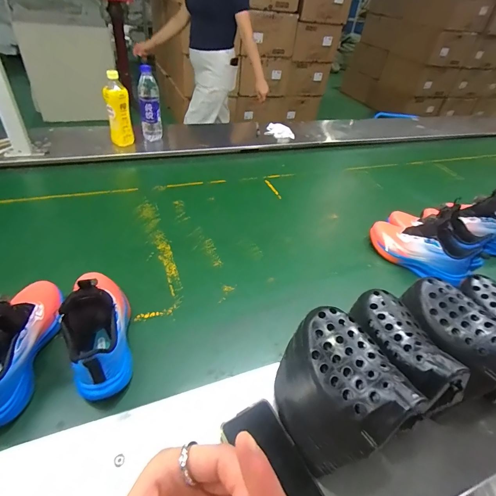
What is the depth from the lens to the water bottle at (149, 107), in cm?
106.6
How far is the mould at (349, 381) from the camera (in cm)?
36.5
